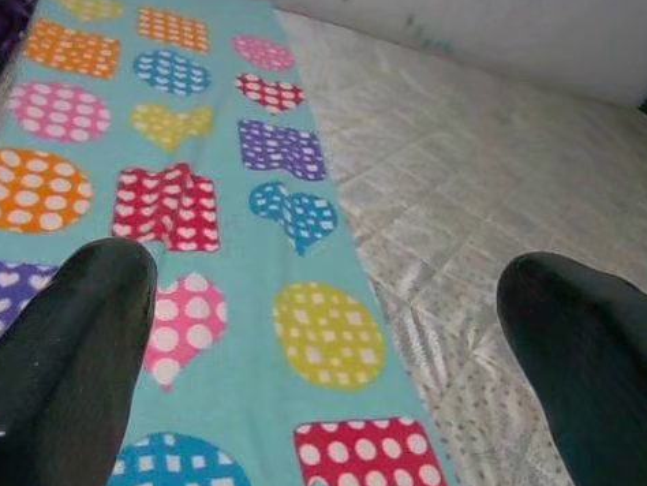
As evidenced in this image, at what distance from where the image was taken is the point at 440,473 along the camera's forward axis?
50.1 centimetres

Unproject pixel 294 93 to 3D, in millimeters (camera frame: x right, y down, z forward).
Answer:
(-52, -262, 967)

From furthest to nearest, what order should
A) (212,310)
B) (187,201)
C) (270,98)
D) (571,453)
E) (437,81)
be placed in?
(437,81) > (270,98) > (187,201) > (212,310) > (571,453)

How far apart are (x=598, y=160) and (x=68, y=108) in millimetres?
1132

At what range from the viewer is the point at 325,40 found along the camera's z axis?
48.66 inches

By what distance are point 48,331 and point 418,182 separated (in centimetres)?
86.1

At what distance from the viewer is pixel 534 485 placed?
539 millimetres

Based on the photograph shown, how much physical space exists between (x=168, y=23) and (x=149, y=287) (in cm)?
100.8

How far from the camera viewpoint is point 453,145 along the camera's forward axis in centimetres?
106.0

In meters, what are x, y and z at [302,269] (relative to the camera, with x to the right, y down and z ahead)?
(-0.025, 0.030, 0.633)

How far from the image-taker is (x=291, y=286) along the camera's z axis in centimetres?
60.8

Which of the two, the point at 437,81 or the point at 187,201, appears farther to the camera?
the point at 437,81

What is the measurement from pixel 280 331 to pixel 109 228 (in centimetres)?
20.8

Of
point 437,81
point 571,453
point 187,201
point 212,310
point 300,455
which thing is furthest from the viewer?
point 437,81

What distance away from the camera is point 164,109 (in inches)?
30.38

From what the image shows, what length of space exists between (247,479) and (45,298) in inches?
15.62

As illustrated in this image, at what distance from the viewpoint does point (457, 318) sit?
68.2 centimetres

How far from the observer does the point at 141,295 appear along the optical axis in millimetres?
88

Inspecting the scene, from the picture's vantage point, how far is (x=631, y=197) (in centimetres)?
119.8

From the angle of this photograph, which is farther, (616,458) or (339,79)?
(339,79)

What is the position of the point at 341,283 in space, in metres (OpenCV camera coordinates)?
(0.020, 0.046, 0.642)

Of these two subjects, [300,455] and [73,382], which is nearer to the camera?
[73,382]

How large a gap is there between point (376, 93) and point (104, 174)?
0.642 metres
